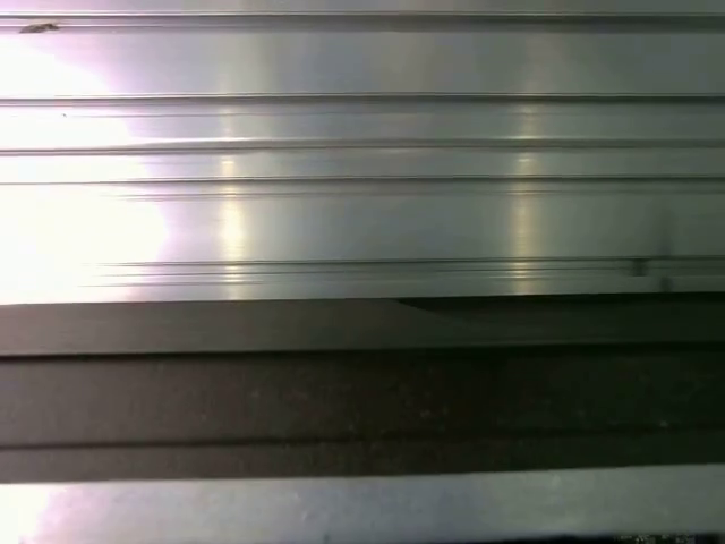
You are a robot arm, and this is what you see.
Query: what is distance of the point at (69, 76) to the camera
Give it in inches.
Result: 8 in
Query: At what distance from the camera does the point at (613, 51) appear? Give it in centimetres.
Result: 22 cm
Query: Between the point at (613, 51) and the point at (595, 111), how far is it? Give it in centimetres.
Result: 3 cm
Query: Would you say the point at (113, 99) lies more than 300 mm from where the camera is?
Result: nope
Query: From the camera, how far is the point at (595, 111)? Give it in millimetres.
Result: 223 mm
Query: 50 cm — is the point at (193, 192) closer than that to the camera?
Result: yep
